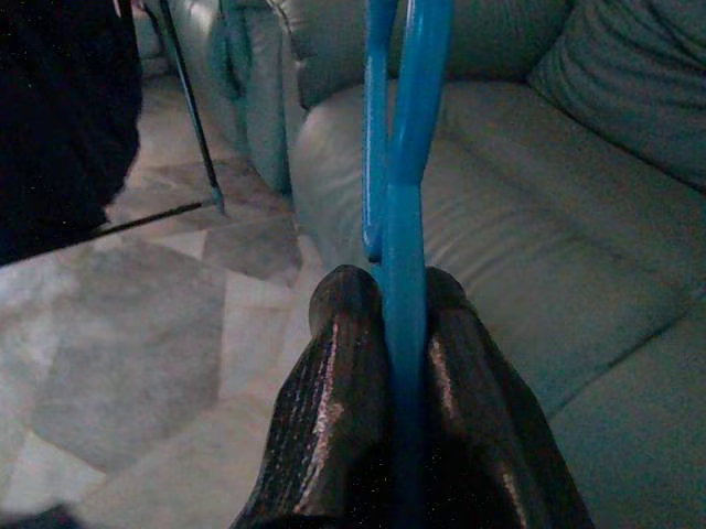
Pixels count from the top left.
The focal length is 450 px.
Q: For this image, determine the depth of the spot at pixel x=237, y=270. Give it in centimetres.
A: Looks like 99.3 centimetres.
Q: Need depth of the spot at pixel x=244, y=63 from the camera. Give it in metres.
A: Maybe 0.946 metres.
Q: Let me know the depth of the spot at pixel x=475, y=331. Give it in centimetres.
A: Looks like 6.9 centimetres.
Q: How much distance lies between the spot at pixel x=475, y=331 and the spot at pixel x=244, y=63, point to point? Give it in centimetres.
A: Estimated: 101.1 centimetres.
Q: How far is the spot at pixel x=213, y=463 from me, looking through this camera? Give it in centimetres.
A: 70.9 centimetres, roughly.
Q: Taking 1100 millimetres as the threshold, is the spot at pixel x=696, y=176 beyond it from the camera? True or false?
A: False.
